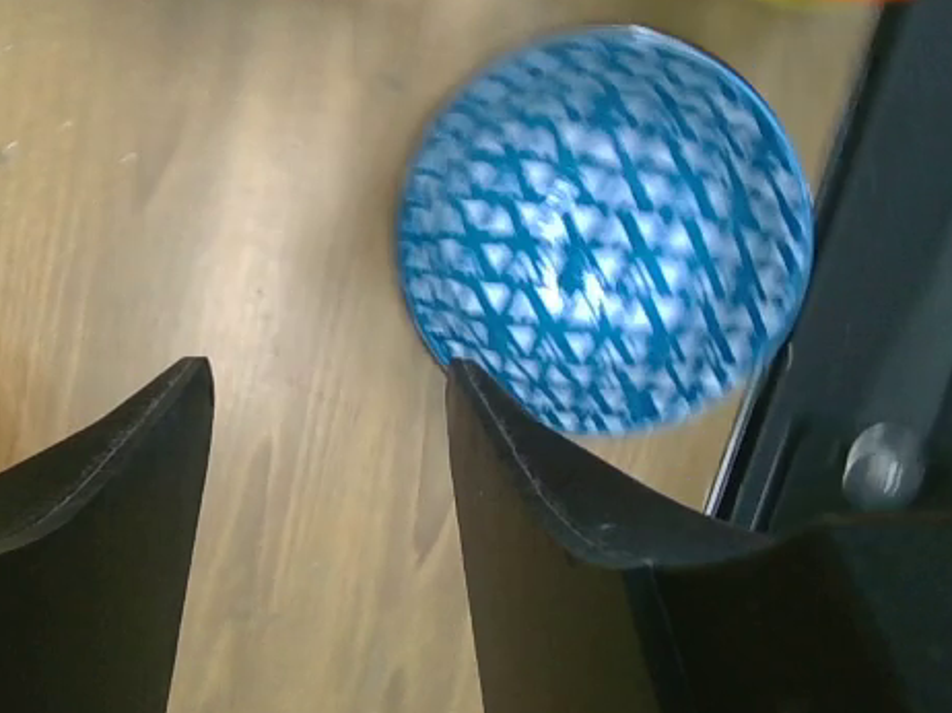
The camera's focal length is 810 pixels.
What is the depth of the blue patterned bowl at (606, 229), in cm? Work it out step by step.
True size ≈ 11.8 cm
Edge pixels: (430, 126), (786, 331)
Apparent size = √((786 - 430)² + (331 - 126)²) = 411 px
Distance from the camera = focal length × true size / apparent size = 810 × 11.8 / 411 = 23.3 cm
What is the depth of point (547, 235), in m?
0.23
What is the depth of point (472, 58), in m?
0.30
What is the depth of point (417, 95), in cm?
29.9
